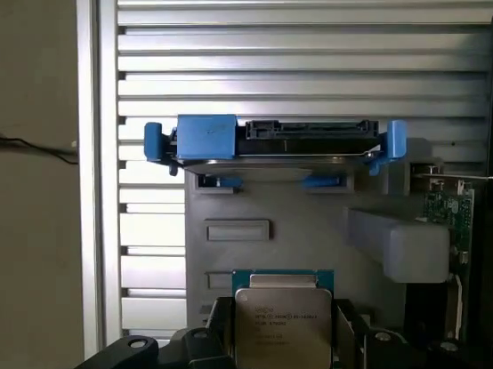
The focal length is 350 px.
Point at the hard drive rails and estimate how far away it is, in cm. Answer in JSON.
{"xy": [206, 138], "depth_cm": 15.1}
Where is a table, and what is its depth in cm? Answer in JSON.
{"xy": [309, 53], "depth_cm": 30.1}
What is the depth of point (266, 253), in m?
0.302
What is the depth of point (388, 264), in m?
0.175
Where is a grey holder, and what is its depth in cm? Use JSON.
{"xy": [273, 198], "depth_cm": 30.2}
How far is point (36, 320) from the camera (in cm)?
118.8
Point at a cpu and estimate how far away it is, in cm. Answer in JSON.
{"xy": [282, 332], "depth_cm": 13.6}
